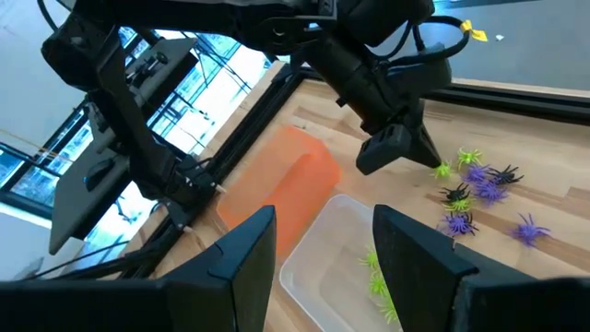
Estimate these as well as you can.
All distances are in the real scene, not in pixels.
1. Find the distance between the spot at pixel column 386, row 246 and the spot at pixel column 572, row 68. Reply in plain English.
approx 63.6 inches
2. Find the distance between the spot at pixel column 335, row 146 and the spot at pixel column 265, row 100. Reply in plain English.
approx 10.9 inches
3. Find the distance between the spot at pixel column 267, row 93 and the spot at pixel column 444, row 312. Reply in plain English.
approx 27.0 inches
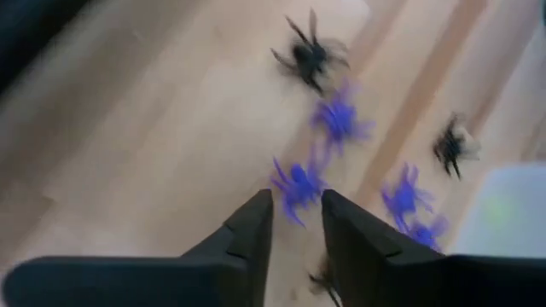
4. Find the distance between the spot at pixel column 133, row 29 and the spot at pixel column 282, row 78. Reply in plain English.
approx 2.3 inches
5. Find the distance between the spot at pixel column 408, row 230 and the spot at pixel column 525, row 39. Reply in plain English.
approx 5.8 inches
6. Find the distance between the spot at pixel column 146, row 199 and the spot at pixel column 234, row 246. Reply in plain English.
approx 2.1 inches
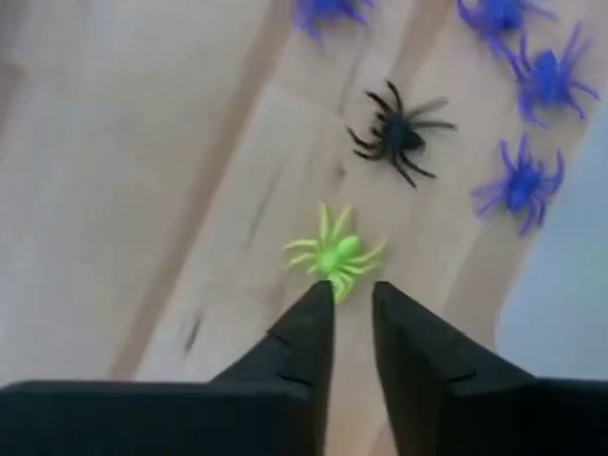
7. Find the distance between the spot at pixel column 75, row 191 and the spot at pixel column 430, row 94. Reply in plain English.
approx 4.6 inches
8. Find the distance between the spot at pixel column 473, row 74 and the spot at pixel column 18, row 28. Reply in plain English.
approx 5.5 inches
9. Find the distance between the spot at pixel column 113, row 262 and the spot at pixel column 193, row 29. Reply in plain English.
approx 3.0 inches
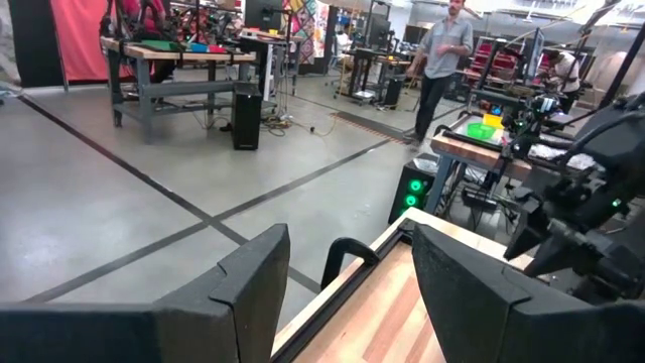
10. Find the distance between the spot at pixel column 370, row 305 and the spot at pixel column 188, row 84. Reply in plain English.
approx 138.5 inches
11. Find the distance between the spot at pixel column 150, row 237 and the spot at pixel column 398, row 201. Reply in plain English.
approx 65.5 inches
12. Find the distance between the spot at pixel column 42, row 19 and the spot at pixel column 75, row 274. Reply in plain English.
approx 146.3 inches
